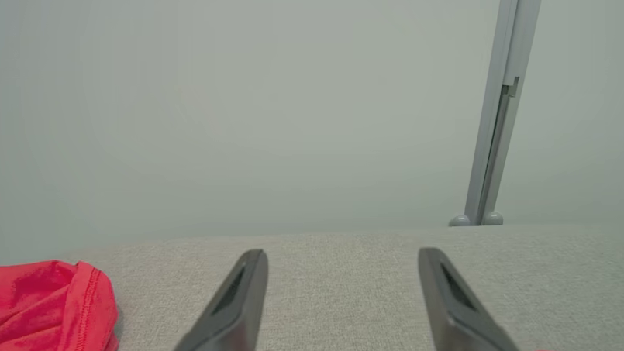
What's the distance to the spot at pixel (337, 201) from the camera position in centimetres? Roughly is fine. Write numbers in words.
Answer:
seventy-three centimetres
I'm checking: the spot at pixel (457, 187) further than 100 centimetres from the camera?
Answer:
no
How far away does the spot at pixel (202, 263) sit from the point where this was shot in centimetres? Roughly is fine. Write numbers in words.
Answer:
thirty-nine centimetres
